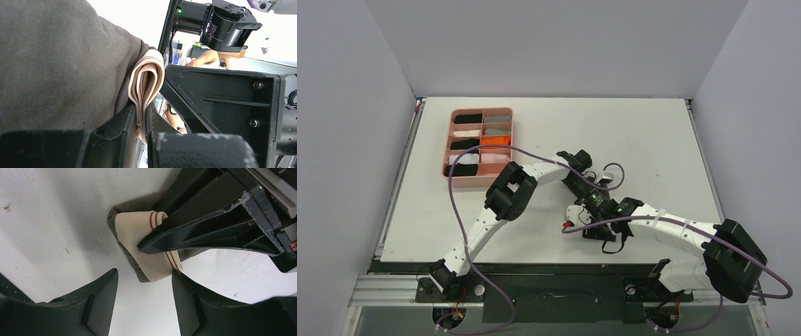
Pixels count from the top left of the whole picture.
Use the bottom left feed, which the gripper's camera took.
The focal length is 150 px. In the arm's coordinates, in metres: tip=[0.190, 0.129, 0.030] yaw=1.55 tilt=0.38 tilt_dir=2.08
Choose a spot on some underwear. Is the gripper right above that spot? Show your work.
Underwear: pixel (138, 234)
Where the gripper would land: (144, 270)
Gap right in the image ≈ -0.006 m
Gap up in the image ≈ 0.044 m
Image right, in the arm's axes = (cos(yaw), sin(yaw)) = (cos(1.55), sin(1.55)) = (0.021, 1.000)
Image up, in the arm's axes = (-sin(yaw), cos(yaw)) = (-1.000, 0.021)
Move = gap right · image right + gap up · image up = -0.006 · (0.021, 1.000) + 0.044 · (-1.000, 0.021) = (-0.044, -0.005) m
Target = tip + move = (0.190, 0.129) + (-0.044, -0.005) = (0.146, 0.124) m
Length of the move = √((-0.044)² + (-0.005)²) = 0.044 m
Lined up (within 0.02 m)? 0.044 ≥ 0.02, so no
